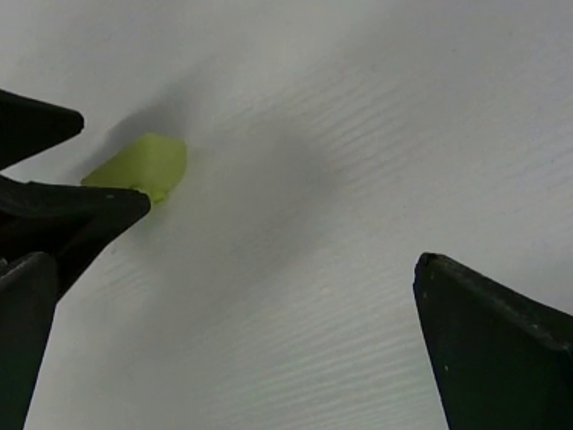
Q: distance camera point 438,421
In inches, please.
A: 9.8
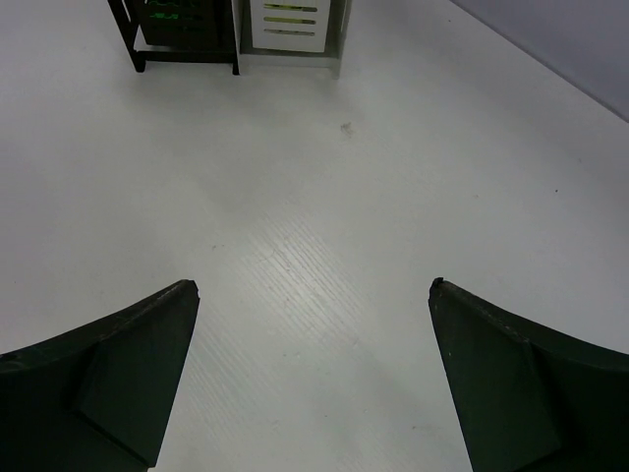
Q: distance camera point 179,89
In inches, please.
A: 15.6
